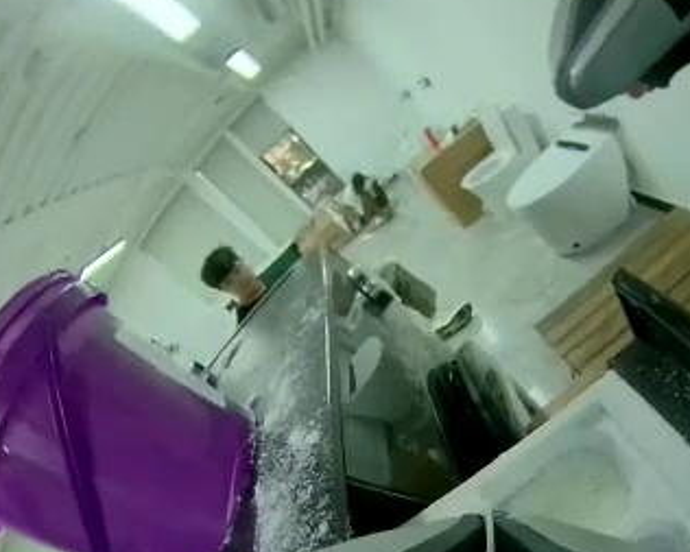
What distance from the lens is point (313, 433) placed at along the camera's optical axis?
0.523 feet

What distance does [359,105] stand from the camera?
5046 mm

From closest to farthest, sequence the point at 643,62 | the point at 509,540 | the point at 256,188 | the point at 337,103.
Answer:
the point at 509,540 → the point at 643,62 → the point at 337,103 → the point at 256,188

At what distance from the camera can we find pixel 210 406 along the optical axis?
8.16 inches

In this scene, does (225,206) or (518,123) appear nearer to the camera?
(518,123)

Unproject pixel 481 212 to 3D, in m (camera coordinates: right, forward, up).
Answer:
(1.108, 2.664, 0.575)

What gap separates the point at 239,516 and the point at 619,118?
1910 mm

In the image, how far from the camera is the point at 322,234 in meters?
5.023

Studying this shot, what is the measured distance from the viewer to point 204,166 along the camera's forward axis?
5.608m

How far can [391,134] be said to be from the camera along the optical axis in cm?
519.6

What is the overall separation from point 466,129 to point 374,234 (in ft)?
7.637

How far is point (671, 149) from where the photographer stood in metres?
0.962

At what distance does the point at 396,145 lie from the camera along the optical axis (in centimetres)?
525.9

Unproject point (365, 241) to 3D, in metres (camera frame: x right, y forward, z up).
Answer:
(0.274, 4.717, 0.484)

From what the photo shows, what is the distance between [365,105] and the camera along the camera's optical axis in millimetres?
5036

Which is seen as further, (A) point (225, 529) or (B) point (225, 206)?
(B) point (225, 206)

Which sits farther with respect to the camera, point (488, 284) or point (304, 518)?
point (488, 284)

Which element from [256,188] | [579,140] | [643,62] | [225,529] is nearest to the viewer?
[643,62]

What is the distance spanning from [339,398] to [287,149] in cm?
578.7

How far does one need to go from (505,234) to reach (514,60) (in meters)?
1.174

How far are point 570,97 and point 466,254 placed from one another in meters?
2.468

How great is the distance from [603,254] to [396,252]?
7.736 feet

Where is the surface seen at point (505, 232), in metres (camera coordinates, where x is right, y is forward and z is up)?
(1.137, 2.249, 0.362)
